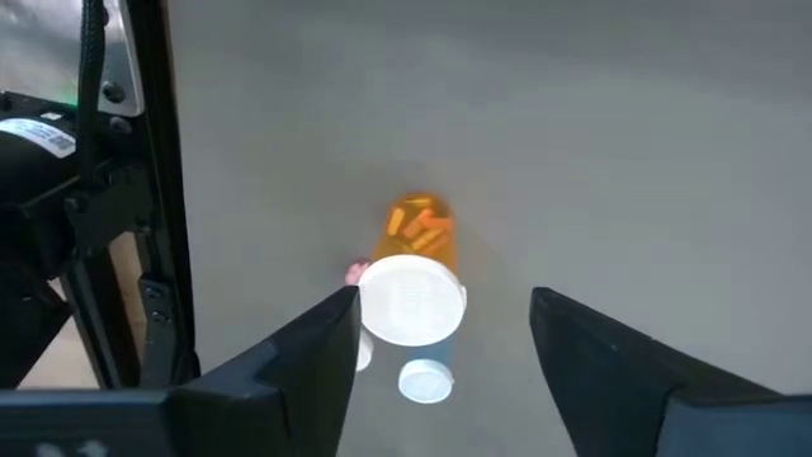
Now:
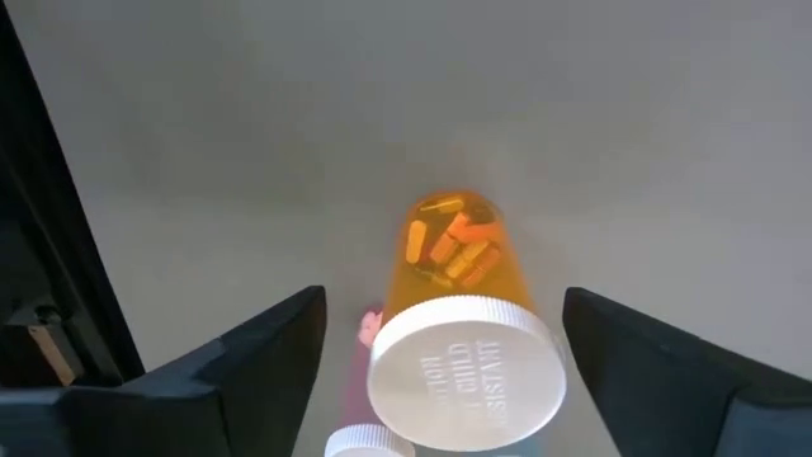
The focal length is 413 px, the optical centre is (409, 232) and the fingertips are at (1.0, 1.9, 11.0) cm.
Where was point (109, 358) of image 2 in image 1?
[171, 262]
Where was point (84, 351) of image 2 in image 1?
[155, 253]
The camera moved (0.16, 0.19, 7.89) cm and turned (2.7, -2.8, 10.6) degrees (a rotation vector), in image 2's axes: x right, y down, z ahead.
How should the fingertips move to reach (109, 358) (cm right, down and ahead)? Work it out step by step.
Match in image 1: (171, 262)
Lens distortion: small
Without the rotation = (171, 262) rotated by (-2.7, 2.8, -10.6) degrees = (207, 321)
Disparity in x = 207 - 109 = 98 px
Pixels from centre = 207 - 409 = -202 px
Depth = (focal length * move right - pixels from centre * move ahead) / disparity = (413 * 0.16 - (-202) * 7.89) / 98 = (66.08 - (-1593.78)) / 98 = 1659.86 / 98 = 16.9 cm
Right of the camera: about -12.5 cm
Down from the camera: about 5.2 cm
From the fingertips = (right, down, depth) - fingertips = (-12.5, 5.2, 16.9) - (1.0, 1.9, 11.0) = (-13.5, 3.3, 5.9) cm
Would closing now pinch that exact spot? no
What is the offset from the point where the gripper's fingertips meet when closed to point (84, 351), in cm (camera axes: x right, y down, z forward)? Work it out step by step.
Match in image 1: (155, 253)
Lens distortion: small
Without the rotation = (155, 253) rotated by (-2.7, 2.8, -10.6) degrees = (190, 315)
Disparity in x = 190 - 84 = 106 px
Pixels from centre = 190 - 409 = -219 px
Depth = (focal length * move right - pixels from centre * move ahead) / disparity = (413 * 0.16 - (-219) * 7.89) / 106 = (66.08 - (-1727.91)) / 106 = 1793.99 / 106 = 16.9 cm
Right of the camera: about -13.5 cm
Down from the camera: about 5.0 cm
From the fingertips = (right, down, depth) - fingertips = (-13.5, 5.0, 16.9) - (1.0, 1.9, 11.0) = (-14.5, 3.1, 5.9) cm
Would closing now pinch that exact spot? no
